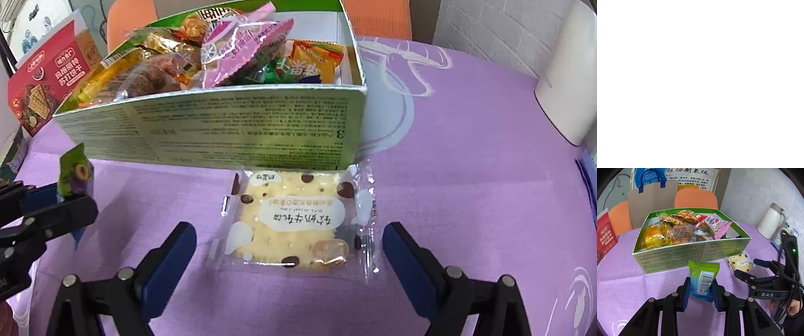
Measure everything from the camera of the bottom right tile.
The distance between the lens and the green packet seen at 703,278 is 10 centimetres.
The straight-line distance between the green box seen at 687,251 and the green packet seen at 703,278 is 6 centimetres.
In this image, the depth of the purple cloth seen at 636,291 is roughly 12 centimetres.
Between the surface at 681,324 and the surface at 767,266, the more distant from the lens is the surface at 767,266.
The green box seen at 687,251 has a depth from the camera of 14 centimetres.
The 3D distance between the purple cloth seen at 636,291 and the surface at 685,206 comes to 57 centimetres.
